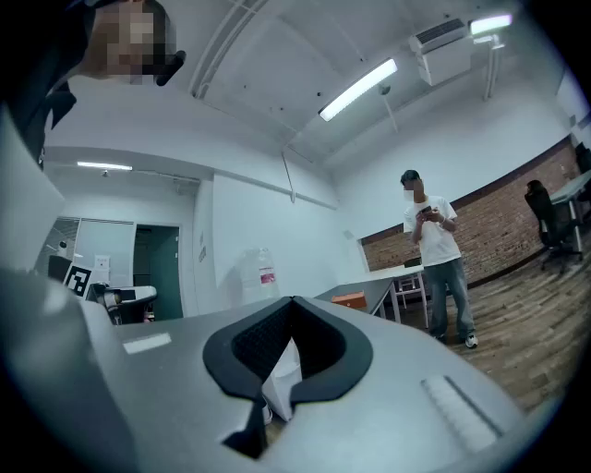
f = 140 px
[request] Could you estimate how far the point at x=340, y=150 is from the camera (centimetres)? Tell me briefly.
[reply] About 232 cm from the camera.
[request] Could you estimate how far the point at x=322, y=200 is from the camera (centimetres)? Tell me briefly.
[reply] About 226 cm from the camera.
[request] Could you estimate how far the point at x=200, y=152 is from the camera (centimetres)? Tell me briefly.
[reply] About 107 cm from the camera.
[request] Could you estimate how far the point at x=339, y=268 is from the camera (centimetres)? Tell me briefly.
[reply] About 201 cm from the camera.
[request] Could you estimate how far the point at x=289, y=242 is from the camera (centimetres)? Tell me briefly.
[reply] About 152 cm from the camera.
[request] Could you estimate how far the point at x=350, y=168 is from the camera (centimetres)? Tell me briefly.
[reply] About 257 cm from the camera.
[request] What is the depth value of the point at x=199, y=116 (centimetres)? Answer in a sentence.
[reply] The camera is 116 cm from the point at x=199, y=116.
[request] What is the Euclidean distance between the point at x=200, y=152 and the point at x=350, y=168 (centimetres)? Tell me briefly.
[reply] 258 cm or so.
